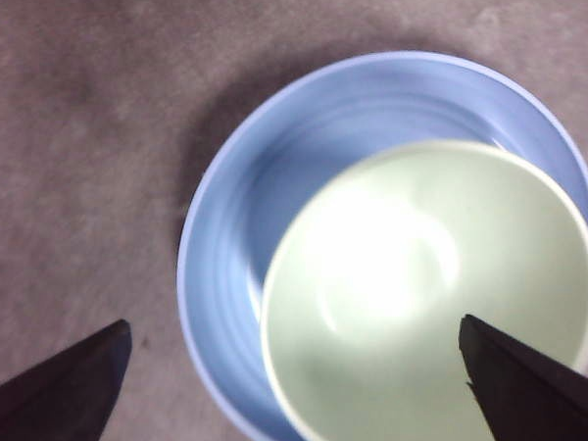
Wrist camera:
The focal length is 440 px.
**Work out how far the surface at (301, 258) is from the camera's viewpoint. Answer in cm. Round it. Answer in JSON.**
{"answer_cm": 19}

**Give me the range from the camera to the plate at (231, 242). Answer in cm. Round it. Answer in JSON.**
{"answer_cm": 21}

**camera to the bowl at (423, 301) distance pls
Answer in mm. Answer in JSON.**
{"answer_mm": 222}

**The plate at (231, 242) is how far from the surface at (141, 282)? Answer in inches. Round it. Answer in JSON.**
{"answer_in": 2}

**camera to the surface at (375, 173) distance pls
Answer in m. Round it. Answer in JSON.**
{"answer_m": 0.17}

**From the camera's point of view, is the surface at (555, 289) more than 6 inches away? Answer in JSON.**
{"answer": true}

